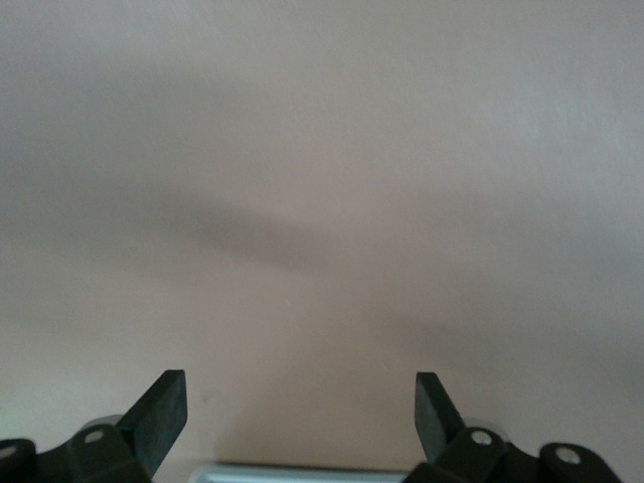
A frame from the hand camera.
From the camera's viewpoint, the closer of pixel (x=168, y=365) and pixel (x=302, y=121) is pixel (x=302, y=121).
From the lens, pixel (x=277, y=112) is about 259 millimeters away.
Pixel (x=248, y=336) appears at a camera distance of 320 millimeters.
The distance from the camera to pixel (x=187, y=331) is 323 millimeters.
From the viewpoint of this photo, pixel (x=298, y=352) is 322 millimeters away.
